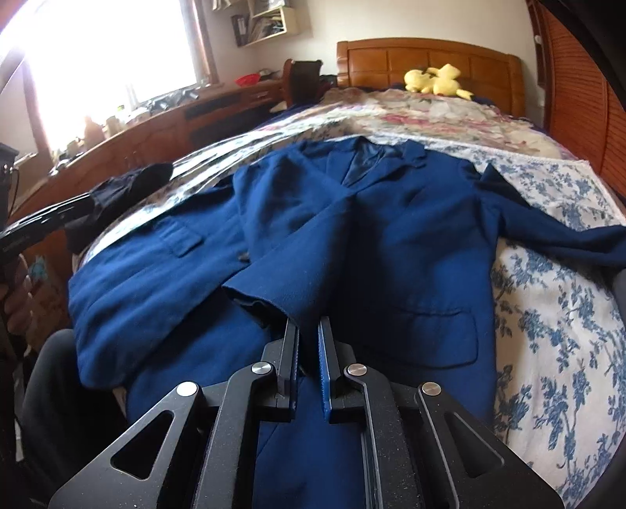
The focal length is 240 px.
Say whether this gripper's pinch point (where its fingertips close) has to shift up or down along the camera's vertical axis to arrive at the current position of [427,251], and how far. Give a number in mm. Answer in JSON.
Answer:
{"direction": "up", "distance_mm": 44}

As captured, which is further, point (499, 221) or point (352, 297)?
point (499, 221)

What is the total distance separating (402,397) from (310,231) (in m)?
0.155

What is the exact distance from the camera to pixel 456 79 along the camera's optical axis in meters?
1.047

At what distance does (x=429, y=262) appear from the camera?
0.669 ft

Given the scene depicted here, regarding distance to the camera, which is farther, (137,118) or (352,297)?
(137,118)

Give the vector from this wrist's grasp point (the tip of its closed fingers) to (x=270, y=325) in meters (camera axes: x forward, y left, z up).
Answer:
(0.040, 0.027, -0.011)

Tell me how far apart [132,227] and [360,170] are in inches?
18.33

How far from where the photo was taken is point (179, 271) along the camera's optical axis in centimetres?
24.4

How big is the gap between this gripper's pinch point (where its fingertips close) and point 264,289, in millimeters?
34

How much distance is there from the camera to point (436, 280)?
0.602 ft

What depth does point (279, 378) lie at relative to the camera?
76 millimetres

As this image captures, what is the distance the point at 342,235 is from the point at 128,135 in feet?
4.204

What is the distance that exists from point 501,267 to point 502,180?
18.5 cm

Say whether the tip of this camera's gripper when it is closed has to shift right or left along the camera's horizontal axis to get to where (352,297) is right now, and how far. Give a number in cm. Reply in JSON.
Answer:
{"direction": "right", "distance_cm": 3.6}

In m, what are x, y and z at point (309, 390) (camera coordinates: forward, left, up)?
(0.132, -0.002, -0.079)

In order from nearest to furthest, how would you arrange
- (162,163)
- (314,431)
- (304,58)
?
1. (314,431)
2. (162,163)
3. (304,58)

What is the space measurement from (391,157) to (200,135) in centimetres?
129.6

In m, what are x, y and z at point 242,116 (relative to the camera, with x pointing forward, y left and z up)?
(1.469, 0.460, 1.031)

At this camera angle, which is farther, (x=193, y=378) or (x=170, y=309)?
(x=170, y=309)

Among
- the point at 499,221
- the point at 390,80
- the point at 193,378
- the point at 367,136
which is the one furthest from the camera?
the point at 390,80

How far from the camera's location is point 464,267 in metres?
0.187

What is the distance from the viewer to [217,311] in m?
0.195

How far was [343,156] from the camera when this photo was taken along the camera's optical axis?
1.597 ft

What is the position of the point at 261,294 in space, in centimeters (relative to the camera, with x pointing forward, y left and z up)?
(13.7, 2.6, -2.0)

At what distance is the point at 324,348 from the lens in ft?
0.296

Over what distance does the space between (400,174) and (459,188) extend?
0.359 ft
